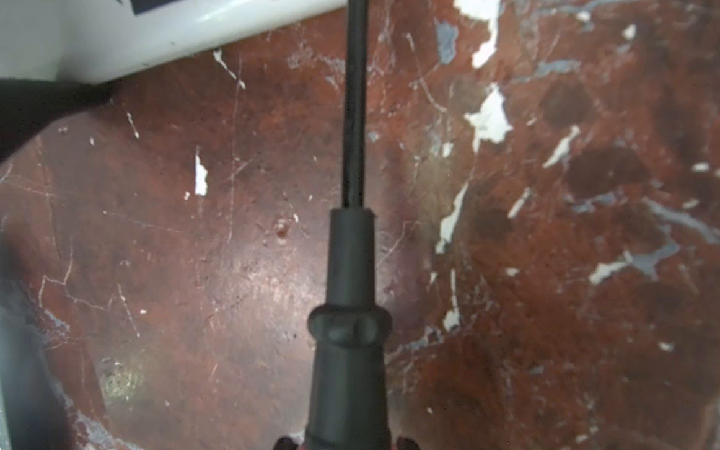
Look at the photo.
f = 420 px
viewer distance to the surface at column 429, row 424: 11 cm
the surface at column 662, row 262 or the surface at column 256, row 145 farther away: the surface at column 256, row 145
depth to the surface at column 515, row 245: 10 cm
